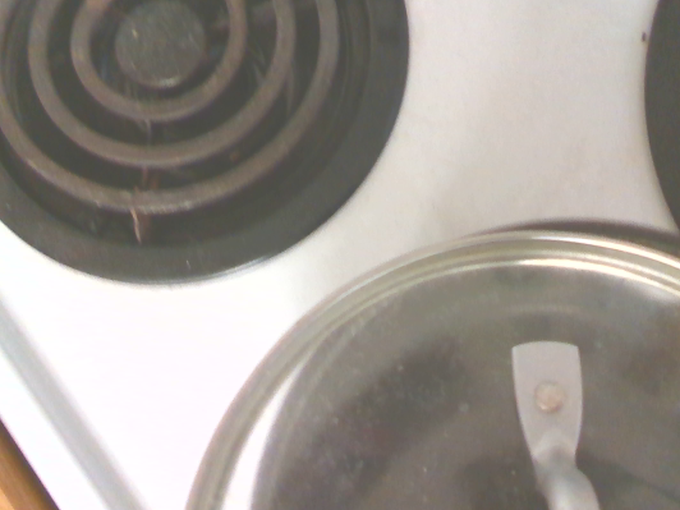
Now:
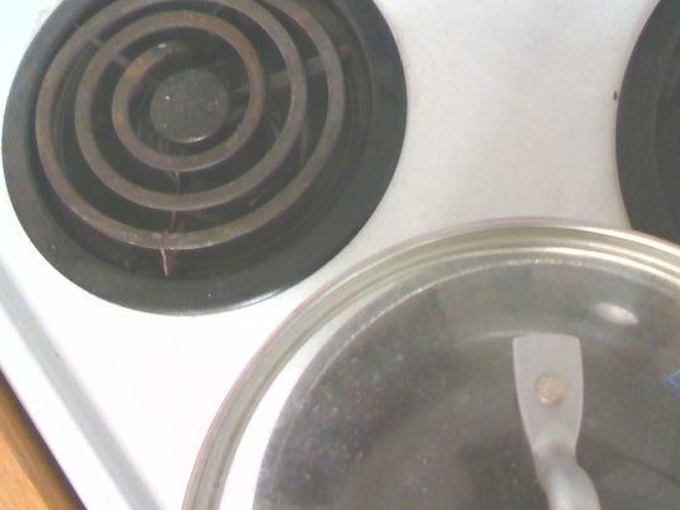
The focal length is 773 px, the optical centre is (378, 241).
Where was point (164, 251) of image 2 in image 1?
[135, 213]
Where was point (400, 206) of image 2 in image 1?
[402, 161]
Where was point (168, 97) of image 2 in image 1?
[135, 32]
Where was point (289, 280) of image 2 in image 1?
[278, 246]
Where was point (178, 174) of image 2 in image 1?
[149, 123]
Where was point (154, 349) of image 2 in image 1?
[127, 321]
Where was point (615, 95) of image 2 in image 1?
[644, 36]
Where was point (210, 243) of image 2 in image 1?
[187, 204]
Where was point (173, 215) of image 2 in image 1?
[144, 171]
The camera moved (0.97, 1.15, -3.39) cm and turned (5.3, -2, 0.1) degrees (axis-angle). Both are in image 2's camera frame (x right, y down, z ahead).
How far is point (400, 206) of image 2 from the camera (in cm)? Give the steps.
In image 1: (402, 161)
Lens distortion: small
With the camera's turn undone = (402, 161) rotated by (-5.3, 2, -0.1) degrees = (429, 233)
Shift in x = 429 − 400 = 29 px
Pixels from centre = 429 − 378 = 51 px
Depth = (focal length × move right − pixels from centre × move ahead) / shift = (773 × 0.97 − 51 × (-3.39)) / 29 = (749.81 − (-172.89)) / 29 = 922.7 / 29 = 31.8 cm
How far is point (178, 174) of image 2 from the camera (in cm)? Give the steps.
In image 1: (149, 123)
Lens distortion: small
With the camera's turn undone = (149, 123) rotated by (-5.3, 2, -0.1) degrees = (180, 197)
Shift in y = 197 − 174 = 23 px
Pixels from centre = 197 − 241 = -44 px
Depth = (focal length × move down − pixels from centre × move ahead) / shift = (773 × 1.15 − (-44) × (-3.39)) / 23 = (888.95 − 149.16) / 23 = 739.79 / 23 = 32.2 cm
